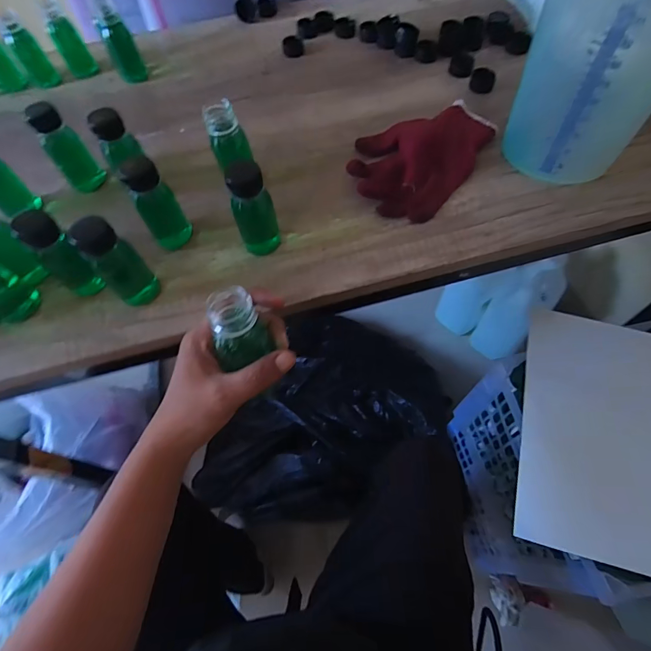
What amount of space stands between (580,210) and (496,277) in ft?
1.769

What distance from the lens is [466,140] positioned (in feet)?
1.487

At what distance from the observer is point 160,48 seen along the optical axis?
624mm

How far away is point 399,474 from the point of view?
1.827 ft

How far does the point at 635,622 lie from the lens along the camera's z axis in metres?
0.764

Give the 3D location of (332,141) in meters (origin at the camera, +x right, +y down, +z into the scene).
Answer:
(0.008, -0.226, 0.479)

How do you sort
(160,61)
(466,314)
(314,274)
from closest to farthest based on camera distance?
1. (314,274)
2. (160,61)
3. (466,314)

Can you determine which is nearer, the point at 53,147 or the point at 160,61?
the point at 53,147

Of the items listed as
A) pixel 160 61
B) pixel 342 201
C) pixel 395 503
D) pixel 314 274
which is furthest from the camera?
pixel 160 61

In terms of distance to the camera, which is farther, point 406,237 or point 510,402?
point 510,402

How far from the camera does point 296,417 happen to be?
0.931 m

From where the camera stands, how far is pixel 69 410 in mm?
773

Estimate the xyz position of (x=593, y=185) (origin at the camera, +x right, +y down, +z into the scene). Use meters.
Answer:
(0.288, -0.151, 0.421)

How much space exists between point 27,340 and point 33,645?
0.817 ft

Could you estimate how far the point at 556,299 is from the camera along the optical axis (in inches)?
36.24

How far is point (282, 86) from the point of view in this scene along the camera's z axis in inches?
21.58

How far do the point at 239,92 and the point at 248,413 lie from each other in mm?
705

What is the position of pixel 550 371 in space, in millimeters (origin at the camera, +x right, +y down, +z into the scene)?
(336, 69, 585)

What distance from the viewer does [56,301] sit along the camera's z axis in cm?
40.1

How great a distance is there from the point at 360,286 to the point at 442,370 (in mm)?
980

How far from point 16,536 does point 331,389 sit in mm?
661

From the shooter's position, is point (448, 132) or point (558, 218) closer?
point (558, 218)

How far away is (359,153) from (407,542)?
48.2 centimetres
